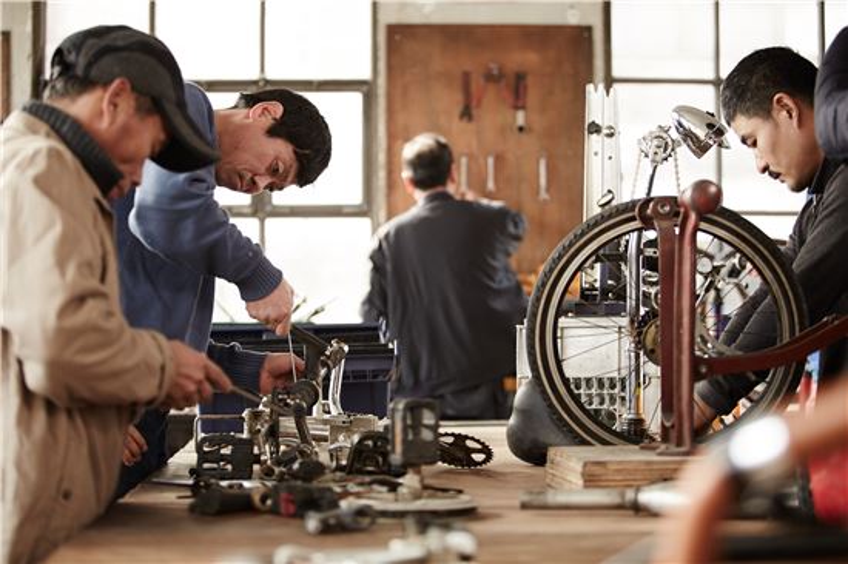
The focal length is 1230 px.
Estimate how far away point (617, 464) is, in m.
1.94
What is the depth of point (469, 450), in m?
2.42
